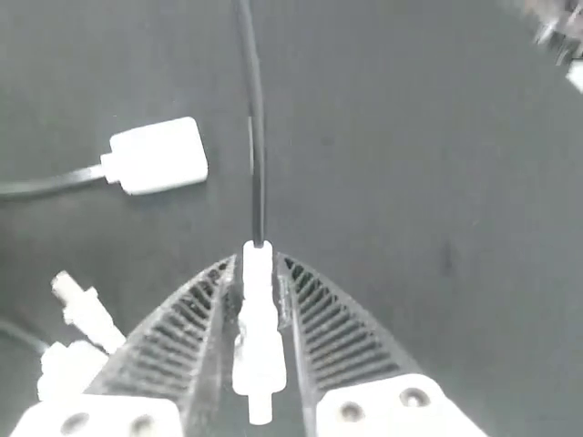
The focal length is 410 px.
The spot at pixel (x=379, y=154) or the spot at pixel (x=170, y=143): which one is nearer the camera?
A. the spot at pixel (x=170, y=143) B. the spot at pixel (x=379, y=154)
A
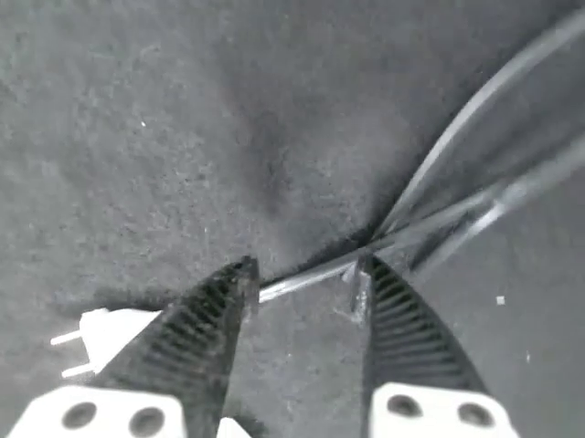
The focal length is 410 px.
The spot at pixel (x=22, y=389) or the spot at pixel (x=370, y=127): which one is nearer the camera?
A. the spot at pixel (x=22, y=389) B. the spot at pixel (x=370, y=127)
B
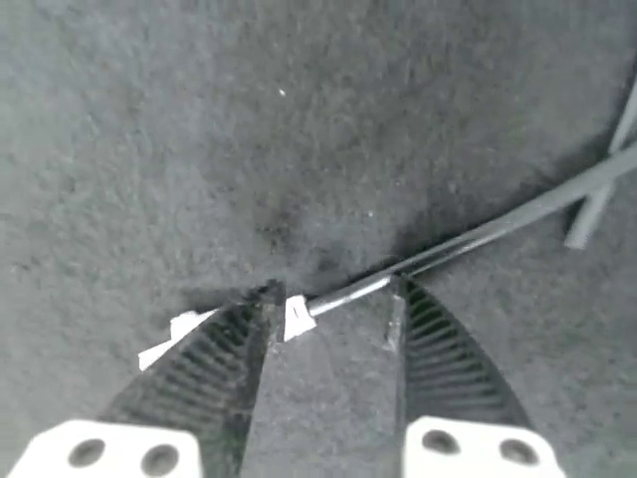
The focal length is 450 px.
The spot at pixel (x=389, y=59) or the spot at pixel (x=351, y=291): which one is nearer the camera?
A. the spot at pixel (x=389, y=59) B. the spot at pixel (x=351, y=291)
A
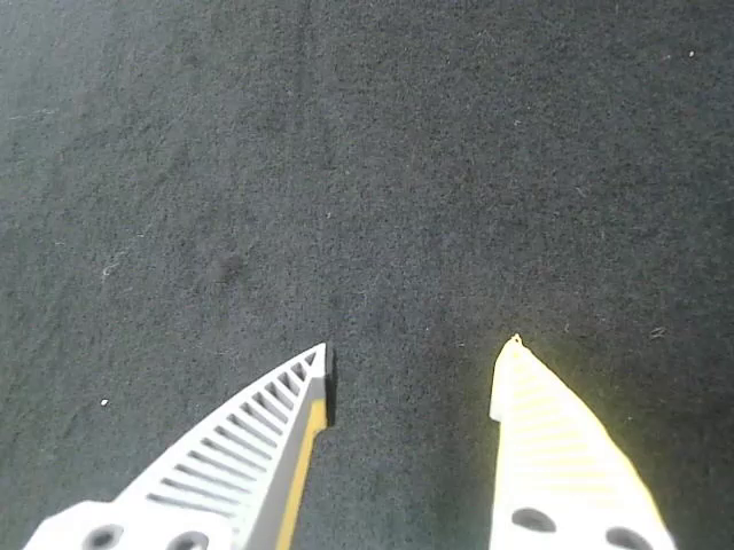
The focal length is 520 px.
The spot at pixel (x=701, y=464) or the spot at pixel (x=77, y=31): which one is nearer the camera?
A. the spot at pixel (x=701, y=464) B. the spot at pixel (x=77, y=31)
A
